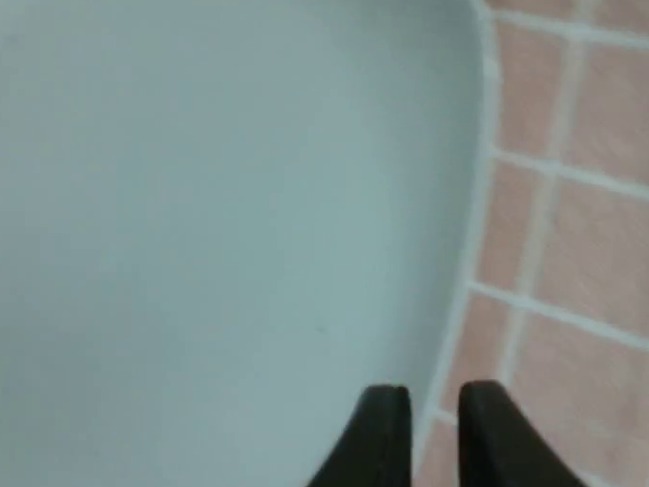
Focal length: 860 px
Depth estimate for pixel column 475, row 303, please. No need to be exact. The distance from the camera to pixel column 475, row 303 comes out to 27 centimetres.
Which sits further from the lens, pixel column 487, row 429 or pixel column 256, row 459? Of the two, pixel column 256, row 459 and pixel column 487, row 429, the farther is pixel column 256, row 459.
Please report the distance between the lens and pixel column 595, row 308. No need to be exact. The estimated depth of pixel column 595, row 308 from the camera is 26 centimetres.
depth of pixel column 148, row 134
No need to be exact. Along the camera's viewing axis, pixel column 148, row 134 is 33 centimetres out.
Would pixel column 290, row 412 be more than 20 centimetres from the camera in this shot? Yes.
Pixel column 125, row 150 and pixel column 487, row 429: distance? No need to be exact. The distance separating pixel column 125, row 150 and pixel column 487, row 429 is roughly 26 centimetres.
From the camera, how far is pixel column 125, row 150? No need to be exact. From the lens, pixel column 125, row 150 is about 33 centimetres away.
